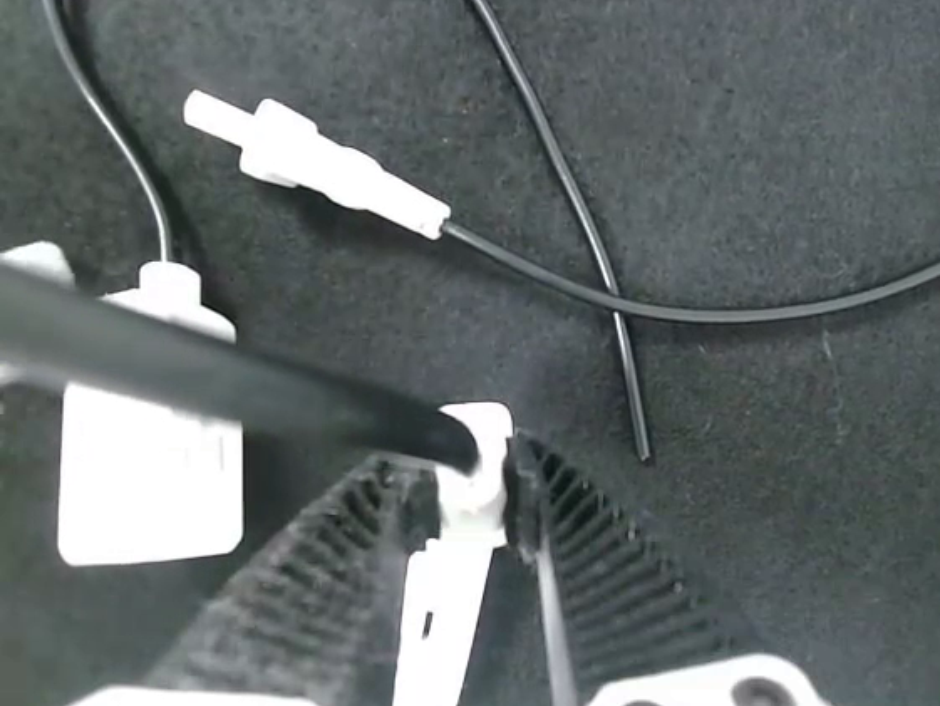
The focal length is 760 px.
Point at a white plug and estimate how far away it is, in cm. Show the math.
Position in the image: (285, 150)
Opposite edges: (187, 100), (440, 227)
Size in pixels = √((440 − 187)² + (227 − 100)²) = 283 px
Actual size ≈ 5.2 cm
Depth = focal length × actual size ÷ size in pixels = 760 × 5.2 ÷ 283 = 14.0 cm
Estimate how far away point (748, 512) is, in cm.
16.0
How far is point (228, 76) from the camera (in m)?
0.161
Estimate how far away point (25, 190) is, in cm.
16.3
